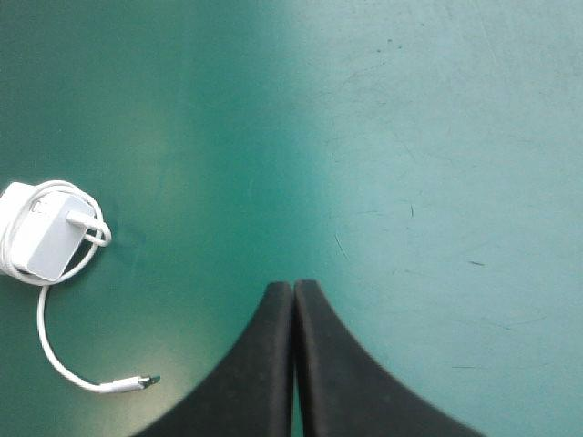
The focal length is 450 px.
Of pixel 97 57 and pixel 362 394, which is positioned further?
pixel 97 57

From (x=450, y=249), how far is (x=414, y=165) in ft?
0.203

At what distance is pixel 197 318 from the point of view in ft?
0.945

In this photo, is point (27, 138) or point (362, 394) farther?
point (27, 138)

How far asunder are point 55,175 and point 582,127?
375 mm

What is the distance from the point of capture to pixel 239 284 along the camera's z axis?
29.3cm

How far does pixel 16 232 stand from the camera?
0.295m

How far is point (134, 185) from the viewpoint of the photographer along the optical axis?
0.332 meters

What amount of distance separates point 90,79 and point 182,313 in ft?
0.704

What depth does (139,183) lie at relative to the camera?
0.332 m

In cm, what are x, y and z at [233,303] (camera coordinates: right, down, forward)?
(-3.5, 6.9, 28.8)

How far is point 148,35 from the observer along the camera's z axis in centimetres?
38.5

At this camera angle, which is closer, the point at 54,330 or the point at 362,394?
the point at 362,394

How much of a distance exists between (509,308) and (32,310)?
0.304 metres

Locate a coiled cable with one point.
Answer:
(45, 238)

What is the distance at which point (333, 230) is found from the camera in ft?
0.975

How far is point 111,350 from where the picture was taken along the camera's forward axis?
28.8 cm

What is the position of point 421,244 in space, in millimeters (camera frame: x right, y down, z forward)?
(85, 31, 286)
